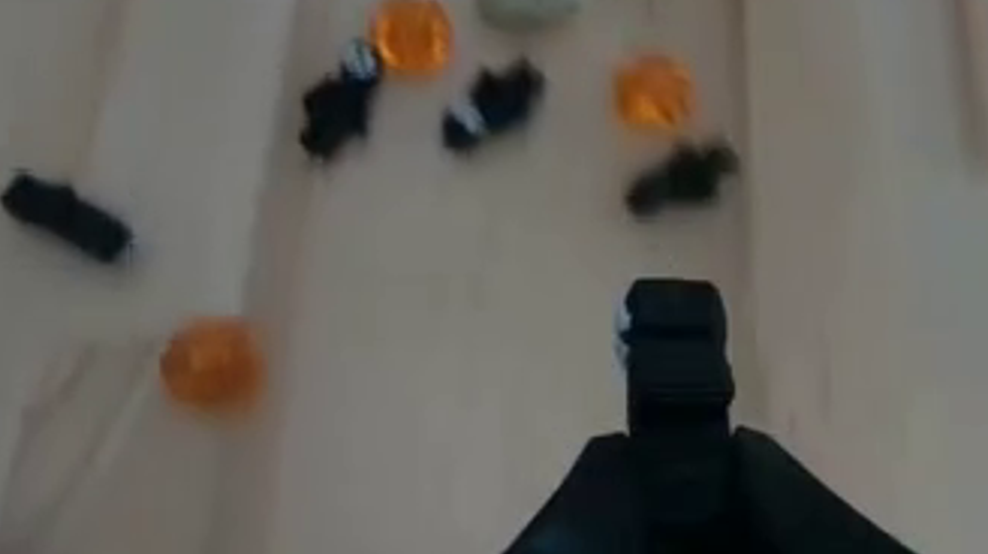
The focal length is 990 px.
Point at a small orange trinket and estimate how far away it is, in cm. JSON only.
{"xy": [414, 34], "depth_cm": 28.5}
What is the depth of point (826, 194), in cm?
29.7
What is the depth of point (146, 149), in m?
0.27
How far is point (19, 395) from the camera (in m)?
0.24
